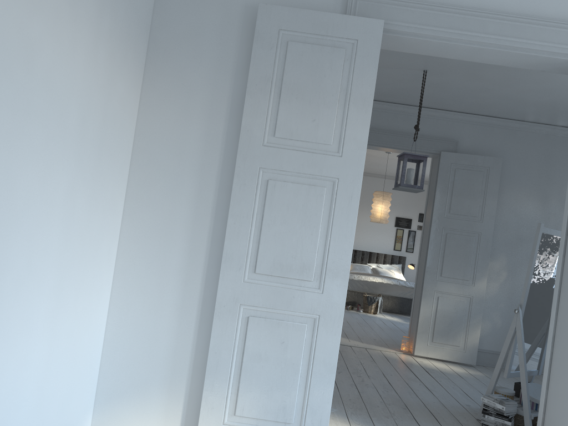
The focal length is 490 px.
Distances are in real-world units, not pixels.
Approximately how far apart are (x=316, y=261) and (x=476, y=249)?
11.6ft

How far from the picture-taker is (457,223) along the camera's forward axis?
218 inches

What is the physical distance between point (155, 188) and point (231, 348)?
0.94 meters

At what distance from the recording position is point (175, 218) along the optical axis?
8.64ft

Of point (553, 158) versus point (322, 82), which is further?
point (553, 158)

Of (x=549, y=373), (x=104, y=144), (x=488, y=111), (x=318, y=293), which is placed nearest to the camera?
(x=104, y=144)

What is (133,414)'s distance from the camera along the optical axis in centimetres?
261

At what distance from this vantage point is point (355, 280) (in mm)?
9037

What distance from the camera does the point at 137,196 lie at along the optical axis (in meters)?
2.64

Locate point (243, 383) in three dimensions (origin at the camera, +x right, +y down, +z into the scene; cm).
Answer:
(-21, 83, 254)

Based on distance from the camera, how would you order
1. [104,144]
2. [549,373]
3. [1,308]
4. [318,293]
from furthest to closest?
[549,373], [318,293], [104,144], [1,308]

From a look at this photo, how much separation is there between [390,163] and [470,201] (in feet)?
13.8

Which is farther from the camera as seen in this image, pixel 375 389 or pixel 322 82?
pixel 375 389

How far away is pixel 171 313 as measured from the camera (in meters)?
2.62

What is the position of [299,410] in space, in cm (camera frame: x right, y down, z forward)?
(8, 98, 254)

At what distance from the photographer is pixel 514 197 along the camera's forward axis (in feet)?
18.6

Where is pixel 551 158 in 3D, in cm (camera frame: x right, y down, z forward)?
(308, -73, 567)

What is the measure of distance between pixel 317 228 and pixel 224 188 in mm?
545

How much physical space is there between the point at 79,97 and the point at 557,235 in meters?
3.35

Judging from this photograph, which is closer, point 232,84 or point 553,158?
point 232,84

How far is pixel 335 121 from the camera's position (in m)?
2.58

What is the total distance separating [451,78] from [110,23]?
11.1ft

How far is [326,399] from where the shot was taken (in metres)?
2.53
